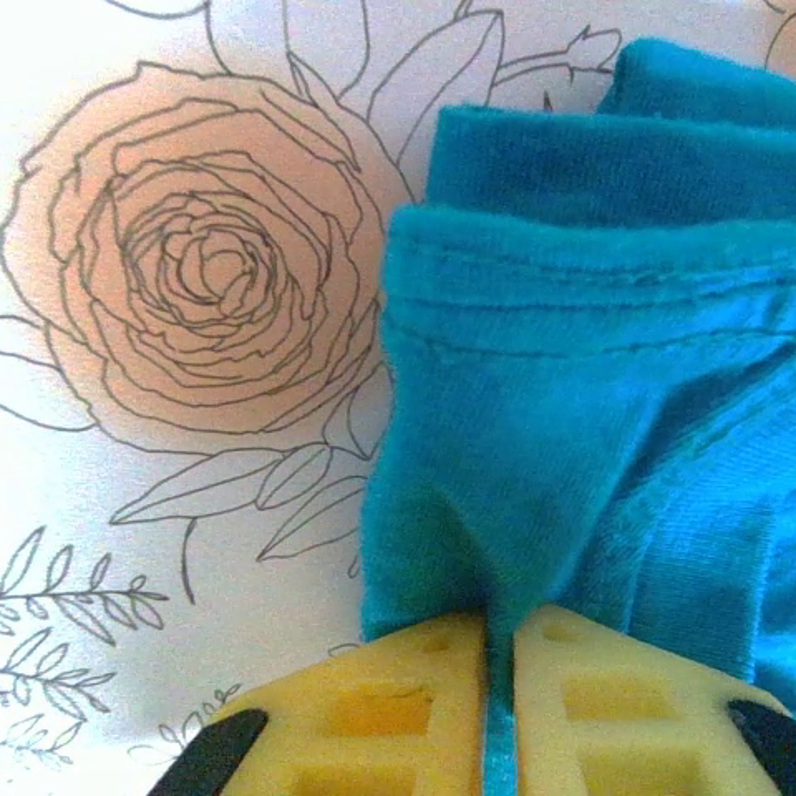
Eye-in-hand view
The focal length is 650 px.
Operator: Tell me the horizontal and vertical moves to align the end effector with the t-shirt seen at (644, 365). Roughly is fine. Tell me briefly.
Robot: Go 19 millimeters right and 39 millimeters up.
Operator: How far must the end effector move forward until its tips are level with the t-shirt seen at (644, 365)? Roughly is fine. Tell me briefly.
Robot: The t-shirt seen at (644, 365) is 7 millimeters ahead.
